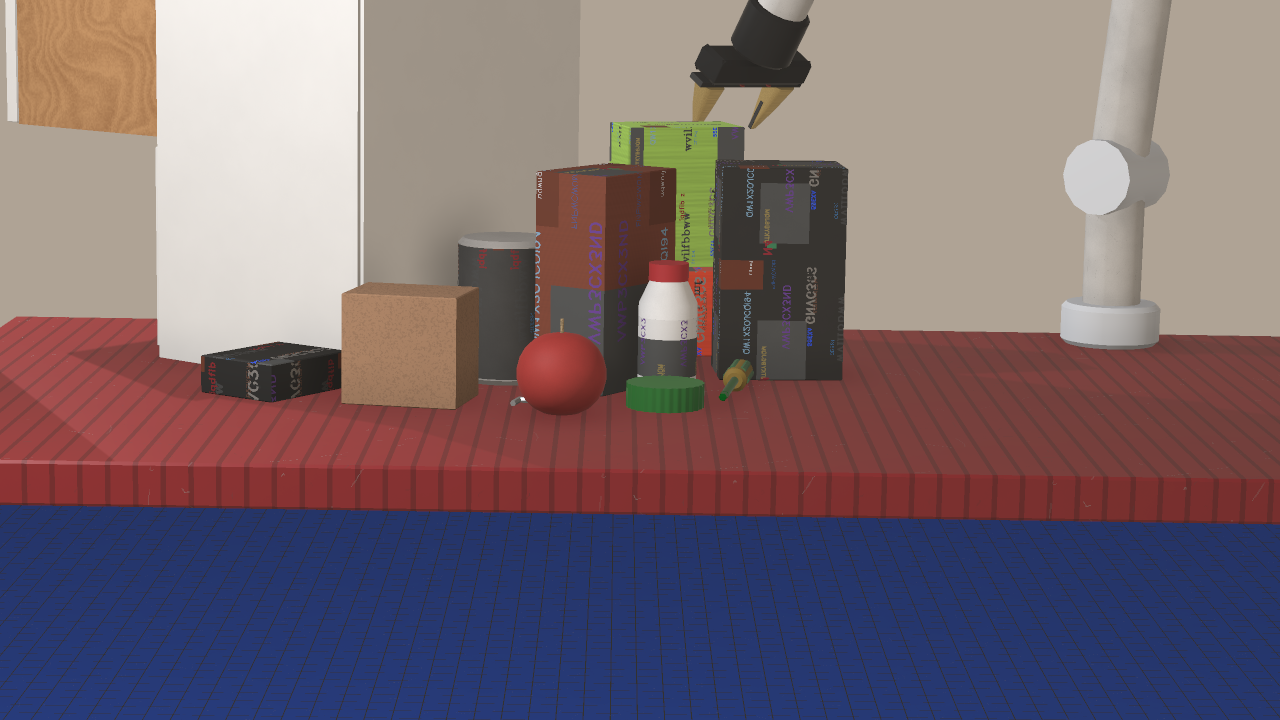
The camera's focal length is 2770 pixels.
Input: How far does the point at <710, 315> lie from the point of view of this shot?
Output: 225 cm
Input: For this image, determine the depth of the box seen at <409, 345>.
Output: 200 cm
Input: Which is closer to where the photo was taken from, the bottle seen at <667, 322> or the point at <983, 584>?
Output: the bottle seen at <667, 322>
